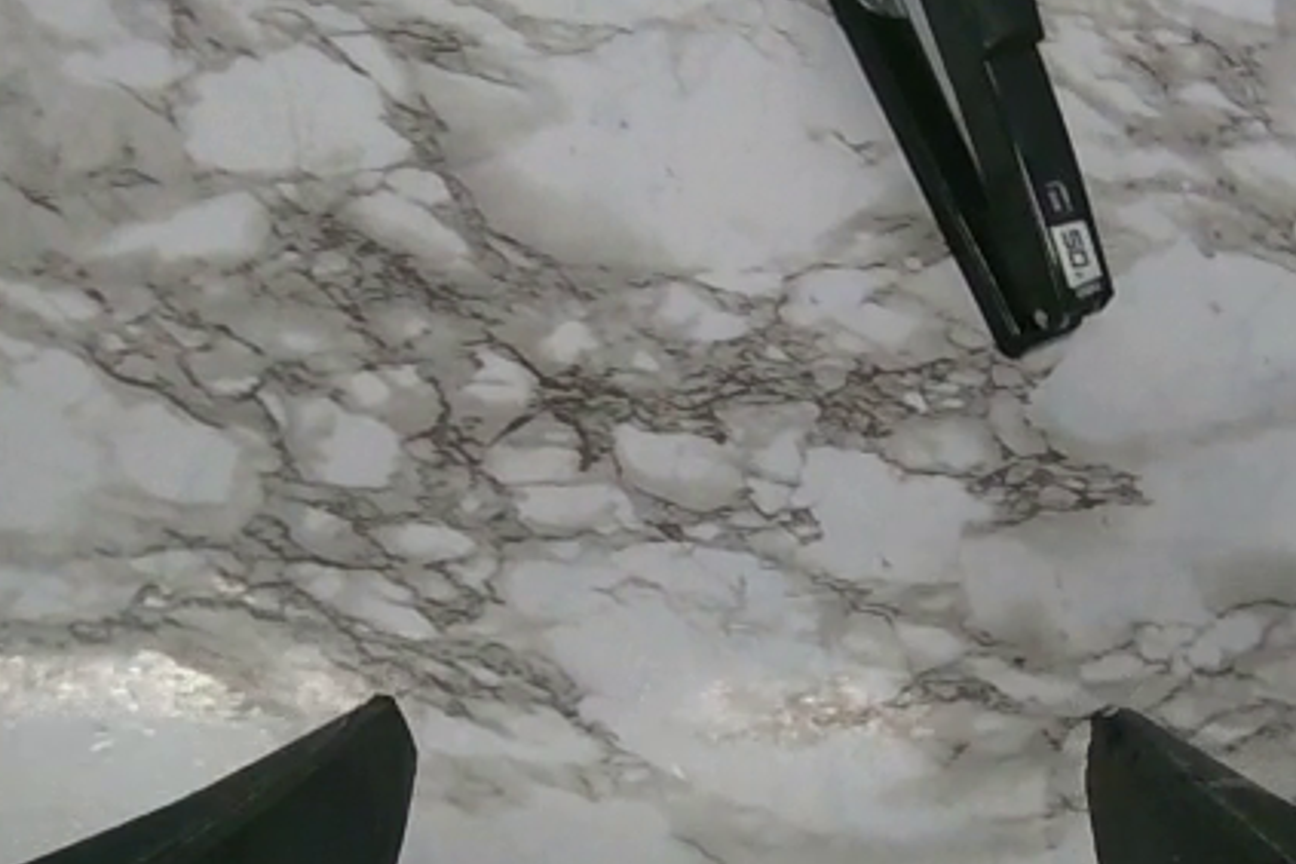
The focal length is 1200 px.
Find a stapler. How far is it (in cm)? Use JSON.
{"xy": [932, 4], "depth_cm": 36.8}
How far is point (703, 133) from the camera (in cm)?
37.9
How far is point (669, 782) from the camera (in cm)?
34.5
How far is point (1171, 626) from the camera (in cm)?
41.0
